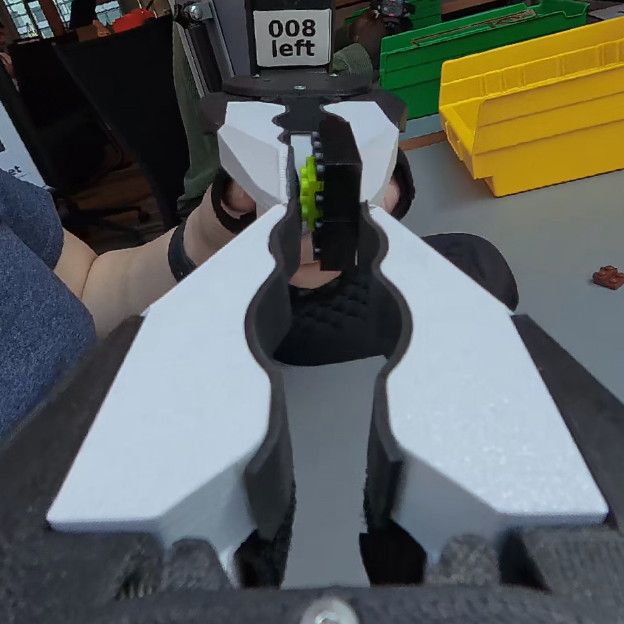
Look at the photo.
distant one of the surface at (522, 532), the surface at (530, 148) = the surface at (530, 148)
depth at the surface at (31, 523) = 7cm
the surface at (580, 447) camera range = 7cm
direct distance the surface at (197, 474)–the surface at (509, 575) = 4cm
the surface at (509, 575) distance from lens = 7cm
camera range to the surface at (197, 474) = 7cm
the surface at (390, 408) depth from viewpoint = 8cm
